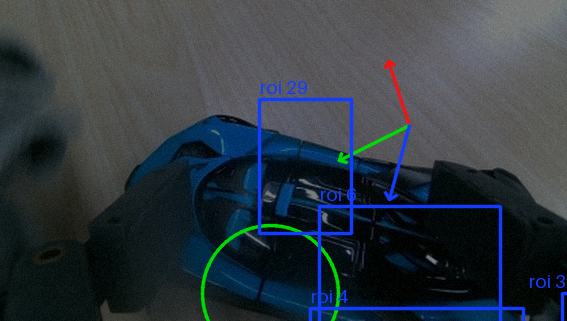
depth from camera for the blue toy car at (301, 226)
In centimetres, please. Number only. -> 9.1
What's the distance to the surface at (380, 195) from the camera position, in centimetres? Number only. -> 10.0
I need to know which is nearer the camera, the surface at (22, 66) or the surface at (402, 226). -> surface at (402, 226)
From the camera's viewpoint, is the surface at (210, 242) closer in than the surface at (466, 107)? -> yes
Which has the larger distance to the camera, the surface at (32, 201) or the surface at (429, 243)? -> surface at (32, 201)
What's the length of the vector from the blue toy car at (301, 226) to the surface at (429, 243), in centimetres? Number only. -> 4.1
